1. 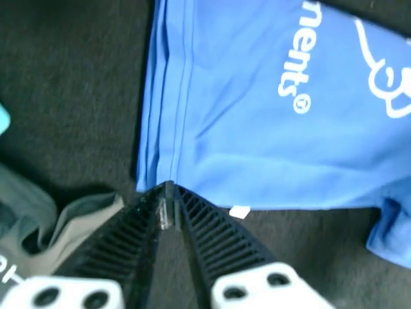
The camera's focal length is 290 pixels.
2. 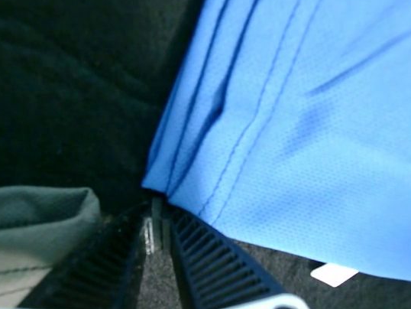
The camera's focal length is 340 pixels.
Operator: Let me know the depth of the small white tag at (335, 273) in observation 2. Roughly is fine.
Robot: The estimated depth of the small white tag at (335, 273) in observation 2 from the camera is 7 inches.
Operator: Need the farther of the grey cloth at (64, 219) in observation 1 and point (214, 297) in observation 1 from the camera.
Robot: Looking at the grey cloth at (64, 219) in observation 1 and point (214, 297) in observation 1, the one further back is the grey cloth at (64, 219) in observation 1.
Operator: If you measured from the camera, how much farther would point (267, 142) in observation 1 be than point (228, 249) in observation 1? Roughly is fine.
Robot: With point (228, 249) in observation 1 set to zero depth, point (267, 142) in observation 1 sits at 5 inches.
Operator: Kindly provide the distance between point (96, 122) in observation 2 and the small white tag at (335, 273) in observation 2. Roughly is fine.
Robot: The distance of point (96, 122) in observation 2 from the small white tag at (335, 273) in observation 2 is about 5 inches.
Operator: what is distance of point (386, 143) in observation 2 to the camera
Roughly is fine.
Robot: The range from the camera to point (386, 143) in observation 2 is 6 inches.
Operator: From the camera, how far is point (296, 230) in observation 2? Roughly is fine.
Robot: Measured from the camera, point (296, 230) in observation 2 is 6 inches away.
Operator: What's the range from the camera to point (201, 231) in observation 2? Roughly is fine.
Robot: The camera sees point (201, 231) in observation 2 at a depth of 4 inches.
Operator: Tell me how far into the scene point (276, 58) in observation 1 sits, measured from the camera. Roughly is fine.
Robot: Looking through the camera, point (276, 58) in observation 1 is about 8 inches away.
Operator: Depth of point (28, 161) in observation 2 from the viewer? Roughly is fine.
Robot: Point (28, 161) in observation 2 sits 5 inches from the camera.
